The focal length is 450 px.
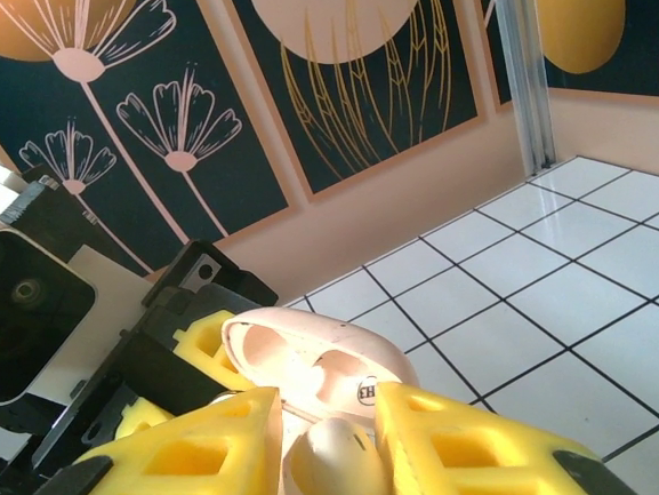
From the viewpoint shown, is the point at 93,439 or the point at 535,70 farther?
the point at 535,70

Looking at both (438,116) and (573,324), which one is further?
(438,116)

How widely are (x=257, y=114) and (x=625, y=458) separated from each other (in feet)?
1.858

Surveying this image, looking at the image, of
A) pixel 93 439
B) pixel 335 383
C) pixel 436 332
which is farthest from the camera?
pixel 436 332

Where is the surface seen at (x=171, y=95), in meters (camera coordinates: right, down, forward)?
(-0.213, -0.206, 0.601)

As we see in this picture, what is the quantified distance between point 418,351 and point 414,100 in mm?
403

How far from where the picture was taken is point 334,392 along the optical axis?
0.105 m

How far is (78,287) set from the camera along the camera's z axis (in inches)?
5.33

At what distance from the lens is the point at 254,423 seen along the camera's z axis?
73mm

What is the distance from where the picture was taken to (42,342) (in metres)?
0.133

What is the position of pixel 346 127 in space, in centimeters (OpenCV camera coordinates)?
(2.6, -18.5, 69.4)

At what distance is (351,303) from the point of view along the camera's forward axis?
2.074 ft

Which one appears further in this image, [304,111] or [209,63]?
[304,111]

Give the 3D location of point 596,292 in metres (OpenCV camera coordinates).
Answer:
(0.288, 0.048, 0.491)

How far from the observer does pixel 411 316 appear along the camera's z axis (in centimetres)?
56.5

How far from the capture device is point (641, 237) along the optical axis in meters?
0.535

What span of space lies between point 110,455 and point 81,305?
0.087 metres

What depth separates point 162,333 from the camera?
0.143m

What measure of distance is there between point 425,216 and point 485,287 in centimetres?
25.3

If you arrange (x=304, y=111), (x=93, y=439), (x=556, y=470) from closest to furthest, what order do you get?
(x=556, y=470) < (x=93, y=439) < (x=304, y=111)

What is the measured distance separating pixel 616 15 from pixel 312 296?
1.786 feet

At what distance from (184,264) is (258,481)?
0.356 feet

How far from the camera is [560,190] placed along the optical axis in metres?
0.677
